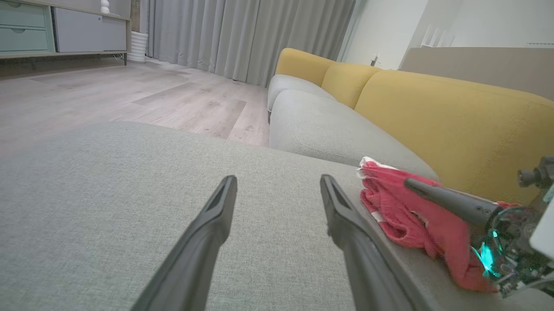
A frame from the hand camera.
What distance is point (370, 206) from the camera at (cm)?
30.1 centimetres or so.
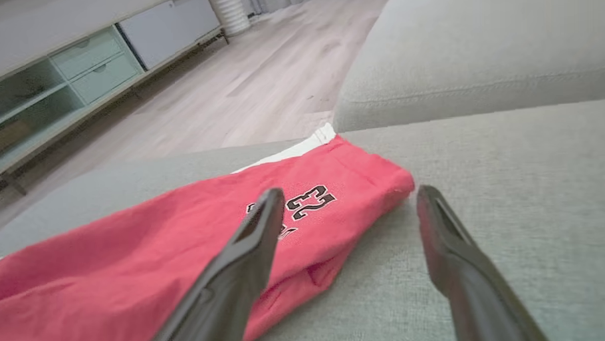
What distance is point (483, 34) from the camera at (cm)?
43.0 centimetres or so.
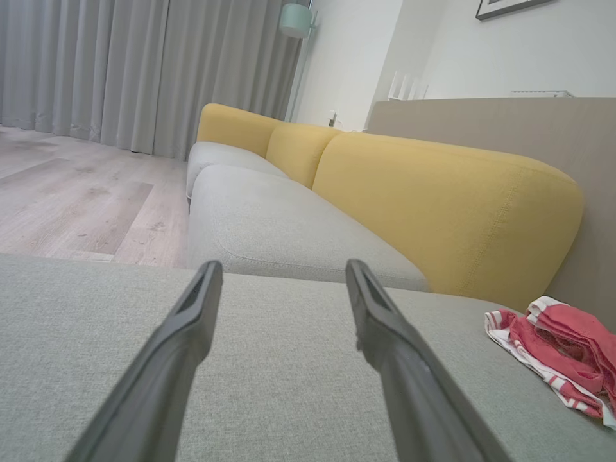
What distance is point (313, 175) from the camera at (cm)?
178.9 centimetres or so.
